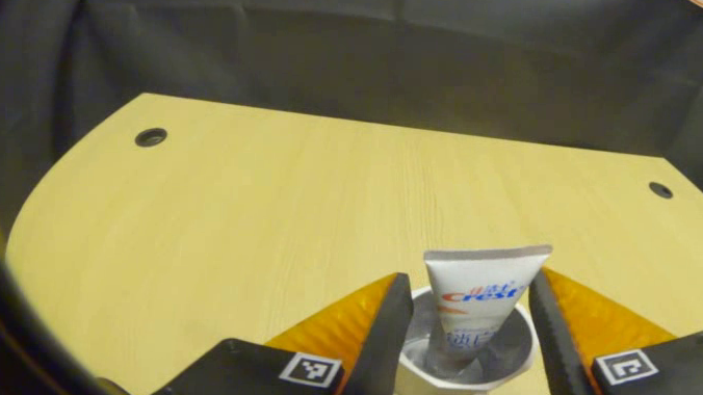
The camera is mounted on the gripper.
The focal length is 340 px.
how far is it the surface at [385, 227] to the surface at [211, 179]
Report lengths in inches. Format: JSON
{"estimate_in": 9.5}

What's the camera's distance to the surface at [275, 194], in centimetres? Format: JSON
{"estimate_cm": 41.2}

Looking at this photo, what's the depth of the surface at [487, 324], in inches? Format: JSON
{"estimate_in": 5.3}

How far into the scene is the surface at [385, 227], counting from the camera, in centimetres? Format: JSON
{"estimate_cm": 38.0}

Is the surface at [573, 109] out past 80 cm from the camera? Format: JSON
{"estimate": false}

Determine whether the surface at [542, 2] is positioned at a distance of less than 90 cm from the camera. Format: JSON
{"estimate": true}

